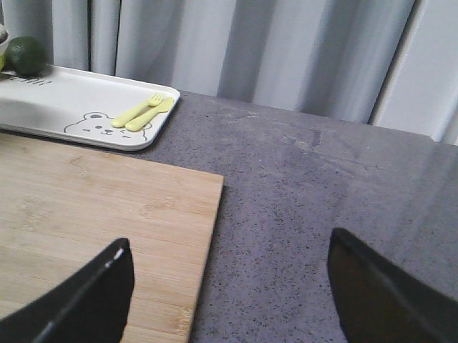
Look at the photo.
L/R offset to the wooden cutting board near (94,215) from the tips? Use centimeters.
Left by 13 centimetres
Teleop check — nudging the hand 40 centimetres forward, would it still be short of the wooden cutting board near (94,215)? (Y/N)
N
